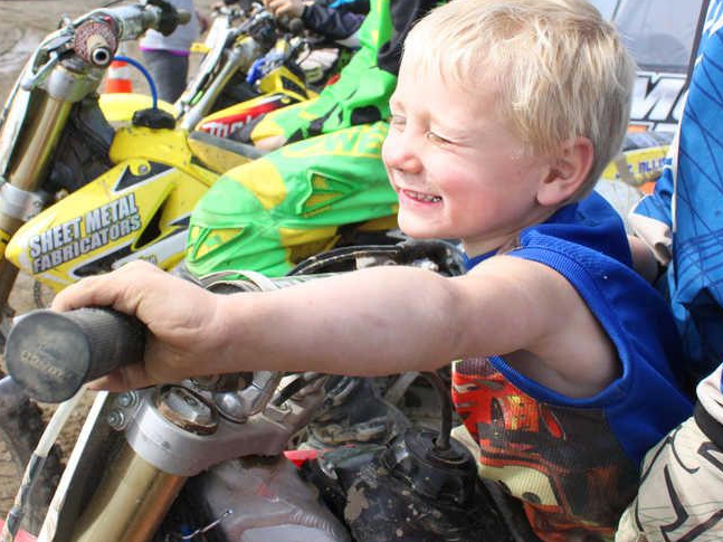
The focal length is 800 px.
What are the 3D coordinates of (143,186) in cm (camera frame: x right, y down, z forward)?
(-76, -30, 283)

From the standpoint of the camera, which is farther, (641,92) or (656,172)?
(641,92)

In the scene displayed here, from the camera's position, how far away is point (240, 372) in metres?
0.97

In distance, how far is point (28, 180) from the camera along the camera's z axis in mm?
2721

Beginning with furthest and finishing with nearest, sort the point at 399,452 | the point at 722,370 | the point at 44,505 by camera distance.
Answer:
the point at 44,505 > the point at 399,452 > the point at 722,370

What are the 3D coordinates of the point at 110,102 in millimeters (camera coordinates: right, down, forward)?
(-1080, -727, 3491)

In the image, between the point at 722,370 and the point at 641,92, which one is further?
the point at 641,92

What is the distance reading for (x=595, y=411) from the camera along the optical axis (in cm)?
113

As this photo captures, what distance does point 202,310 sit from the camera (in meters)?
0.81

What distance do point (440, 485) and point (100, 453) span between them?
0.53 m

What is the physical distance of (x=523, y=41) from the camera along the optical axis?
1178mm

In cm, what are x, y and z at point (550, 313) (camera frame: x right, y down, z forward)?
(25, 6, 104)

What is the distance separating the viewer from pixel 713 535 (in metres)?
1.08

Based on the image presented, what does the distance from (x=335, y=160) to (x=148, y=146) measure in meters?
0.85

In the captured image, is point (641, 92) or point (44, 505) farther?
point (641, 92)

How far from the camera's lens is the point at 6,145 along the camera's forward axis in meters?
2.71

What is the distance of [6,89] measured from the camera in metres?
10.5

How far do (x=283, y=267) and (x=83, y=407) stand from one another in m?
1.67

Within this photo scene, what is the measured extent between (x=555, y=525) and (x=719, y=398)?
362 mm

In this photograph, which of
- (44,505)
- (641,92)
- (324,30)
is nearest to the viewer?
(44,505)

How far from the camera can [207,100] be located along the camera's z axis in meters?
3.27

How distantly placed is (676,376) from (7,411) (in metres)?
1.04

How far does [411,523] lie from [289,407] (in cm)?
28
